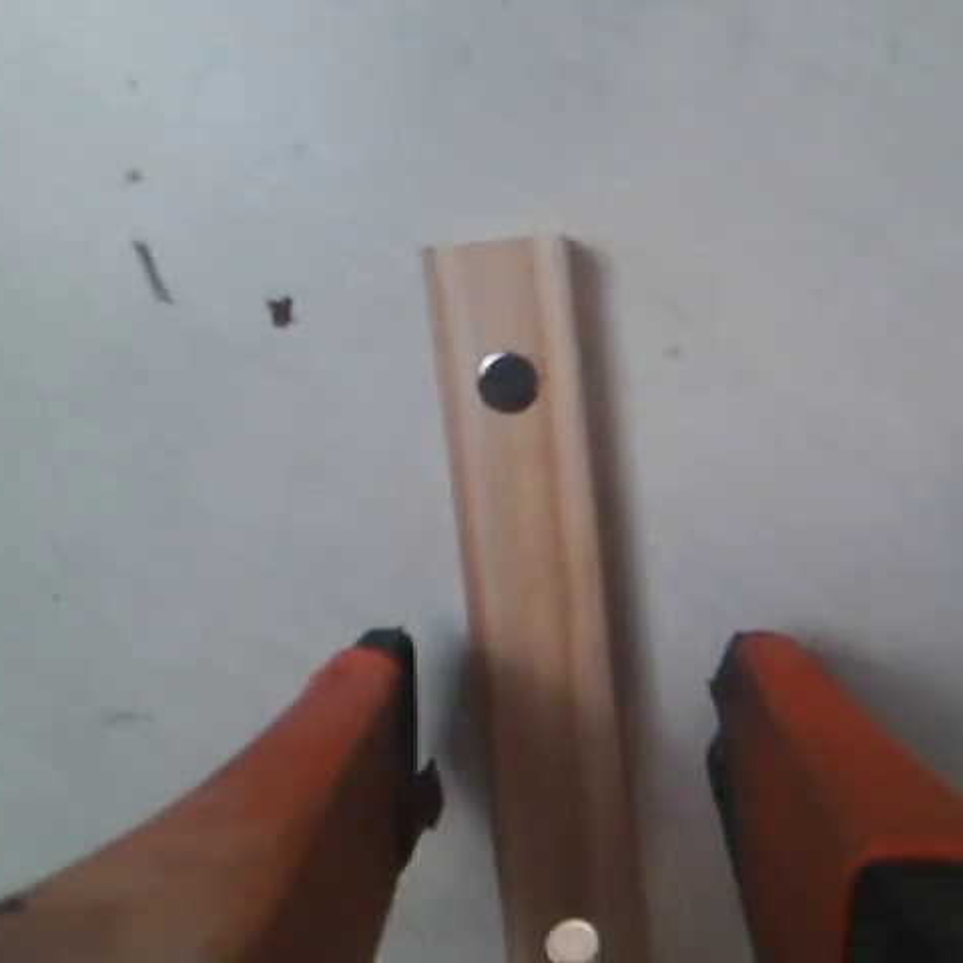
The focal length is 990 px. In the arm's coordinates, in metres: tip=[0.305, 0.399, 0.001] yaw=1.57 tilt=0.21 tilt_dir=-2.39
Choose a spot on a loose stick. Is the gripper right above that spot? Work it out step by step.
Loose stick: at (518, 456)
Spot straight below the gripper: (573, 702)
Error right in the picture ≈ -0.007 m
Error up in the picture ≈ 0.030 m
Picture right, in the arm's axes = (cos(yaw), sin(yaw)) = (cos(1.57), sin(1.57)) = (0.001, 1.000)
Picture up, in the arm's axes = (-sin(yaw), cos(yaw)) = (-1.000, 0.001)
Move = error right × picture right + error up × picture up = -0.007 × (0.001, 1.000) + 0.030 × (-1.000, 0.001) = (-0.030, -0.007) m
New position = tip + move = (0.305, 0.399) + (-0.030, -0.007) = (0.275, 0.392) m
Distance to move = √((-0.030)² + (-0.007)²) = 0.031 m
Lined up (within 0.02 m)? 0.031 ≥ 0.02, so no
